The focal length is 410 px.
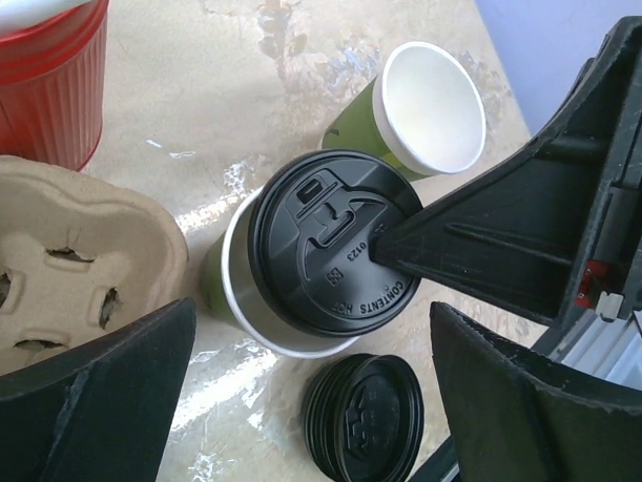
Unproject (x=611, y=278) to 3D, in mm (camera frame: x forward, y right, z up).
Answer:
(140, 102, -13)

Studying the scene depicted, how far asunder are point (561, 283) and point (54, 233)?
220mm

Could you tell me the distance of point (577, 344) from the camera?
48.0 centimetres

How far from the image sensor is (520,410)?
0.08m

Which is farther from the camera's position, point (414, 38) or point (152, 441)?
point (414, 38)

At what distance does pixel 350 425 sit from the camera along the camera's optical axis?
0.27m

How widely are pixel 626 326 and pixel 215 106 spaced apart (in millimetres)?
585

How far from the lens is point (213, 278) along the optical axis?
24.6cm

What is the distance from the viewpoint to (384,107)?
0.790ft

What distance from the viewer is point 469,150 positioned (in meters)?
0.27

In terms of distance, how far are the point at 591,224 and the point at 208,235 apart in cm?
22.9

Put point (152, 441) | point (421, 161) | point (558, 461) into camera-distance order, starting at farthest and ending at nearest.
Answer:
1. point (421, 161)
2. point (152, 441)
3. point (558, 461)

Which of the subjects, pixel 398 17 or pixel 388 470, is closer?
pixel 388 470

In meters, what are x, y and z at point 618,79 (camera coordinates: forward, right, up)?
(0.127, 0.095, 0.052)

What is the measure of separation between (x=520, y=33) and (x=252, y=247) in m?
0.52

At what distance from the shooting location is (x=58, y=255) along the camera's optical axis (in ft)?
0.69

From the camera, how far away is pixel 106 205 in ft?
0.62
